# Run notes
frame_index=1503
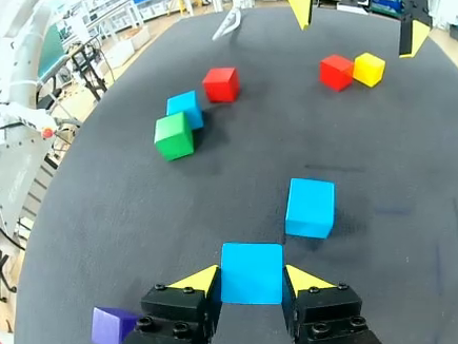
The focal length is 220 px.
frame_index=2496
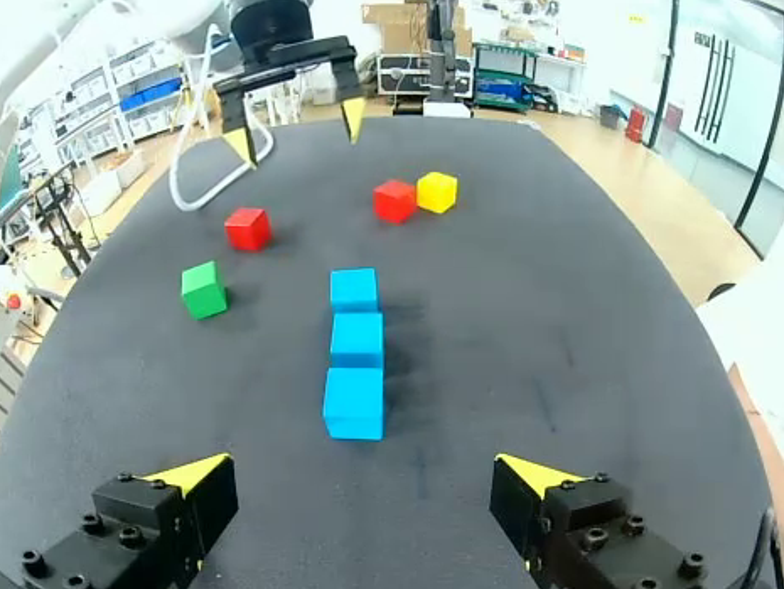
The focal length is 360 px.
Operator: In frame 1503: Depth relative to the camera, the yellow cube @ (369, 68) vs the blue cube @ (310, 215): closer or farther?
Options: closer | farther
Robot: farther
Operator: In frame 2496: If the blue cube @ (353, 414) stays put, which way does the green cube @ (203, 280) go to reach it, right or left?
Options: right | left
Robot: right
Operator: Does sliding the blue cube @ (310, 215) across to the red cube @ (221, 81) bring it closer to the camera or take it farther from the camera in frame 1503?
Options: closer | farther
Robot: farther
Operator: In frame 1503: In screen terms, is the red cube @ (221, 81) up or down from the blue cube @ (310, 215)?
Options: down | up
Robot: up
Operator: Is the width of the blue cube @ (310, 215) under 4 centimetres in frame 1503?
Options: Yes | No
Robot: Yes
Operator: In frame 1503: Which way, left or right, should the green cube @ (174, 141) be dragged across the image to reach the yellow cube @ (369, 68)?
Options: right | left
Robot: right
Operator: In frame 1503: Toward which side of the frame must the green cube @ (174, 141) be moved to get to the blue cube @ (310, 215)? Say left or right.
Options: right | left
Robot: right
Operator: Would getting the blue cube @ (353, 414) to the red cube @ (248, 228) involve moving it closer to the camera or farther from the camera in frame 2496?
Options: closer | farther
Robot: farther
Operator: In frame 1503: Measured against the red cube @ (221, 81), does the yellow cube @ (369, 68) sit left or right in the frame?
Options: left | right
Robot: right
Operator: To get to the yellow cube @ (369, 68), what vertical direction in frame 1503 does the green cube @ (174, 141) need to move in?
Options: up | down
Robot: up
